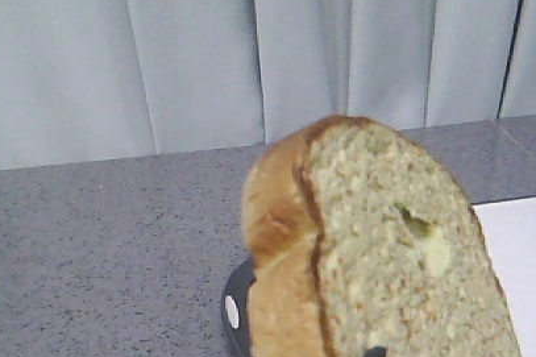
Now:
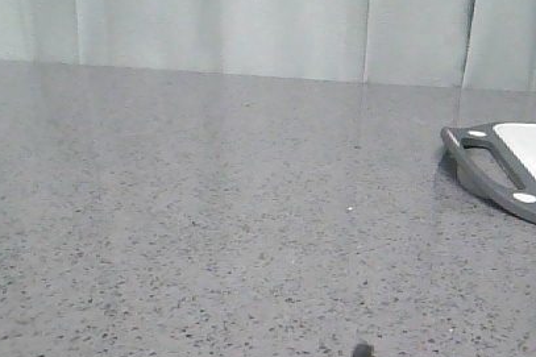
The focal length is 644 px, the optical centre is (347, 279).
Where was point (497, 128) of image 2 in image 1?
hidden
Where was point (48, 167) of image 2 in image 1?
out of view
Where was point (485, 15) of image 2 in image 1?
[274, 69]
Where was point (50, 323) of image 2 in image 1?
out of view
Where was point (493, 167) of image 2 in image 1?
hidden
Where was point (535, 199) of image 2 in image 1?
out of view
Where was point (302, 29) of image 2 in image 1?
[71, 110]
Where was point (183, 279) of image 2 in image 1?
out of view
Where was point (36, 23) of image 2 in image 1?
out of view
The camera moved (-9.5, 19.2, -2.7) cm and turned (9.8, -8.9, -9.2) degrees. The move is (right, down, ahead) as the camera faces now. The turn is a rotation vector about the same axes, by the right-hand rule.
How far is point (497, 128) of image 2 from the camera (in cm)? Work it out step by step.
In image 1: hidden, so can't triangulate
Depth by eye ~ 56.4 cm
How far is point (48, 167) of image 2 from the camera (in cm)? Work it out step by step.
In image 1: out of view, so can't triangulate
Depth by eye ~ 42.2 cm
